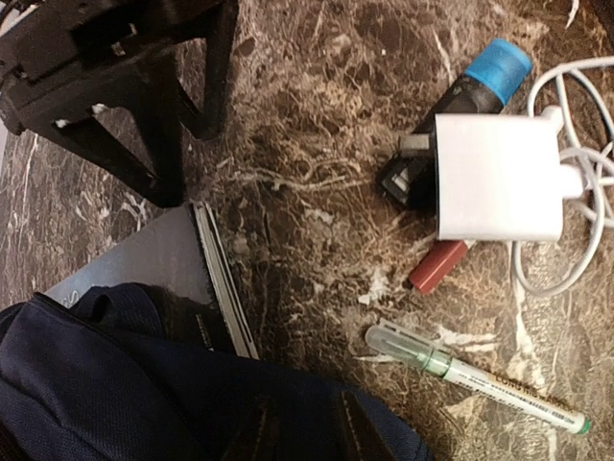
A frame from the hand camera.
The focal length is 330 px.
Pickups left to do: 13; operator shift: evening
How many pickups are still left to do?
13 pickups
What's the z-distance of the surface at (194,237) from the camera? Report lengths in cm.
Maybe 19.1 centimeters.
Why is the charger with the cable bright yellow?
The charger is actually white, not yellow.
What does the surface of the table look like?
It has a brown marble-like pattern with pale, irregular veins running through it.
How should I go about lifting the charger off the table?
Grip the block by its sides rather than pulling on the cable, and watch for the items underneath it.
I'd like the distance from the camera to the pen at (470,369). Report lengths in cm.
Its depth is about 13.1 centimeters.
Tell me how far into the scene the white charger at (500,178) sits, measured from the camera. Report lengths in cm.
The white charger at (500,178) sits about 10.5 centimeters away.
